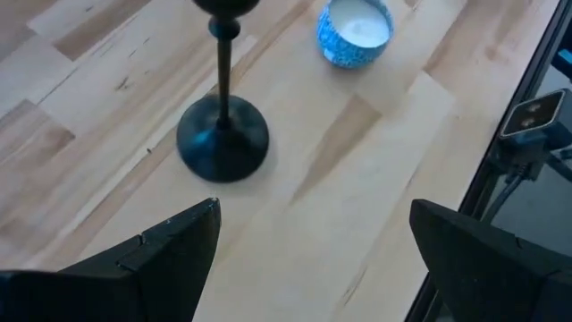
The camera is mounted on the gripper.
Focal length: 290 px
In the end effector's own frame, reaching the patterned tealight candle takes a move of 4.6 centimeters right, 8.5 centimeters up and 17.5 centimeters forward.
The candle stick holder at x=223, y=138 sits 11.3 centimeters from the gripper's fingertips.
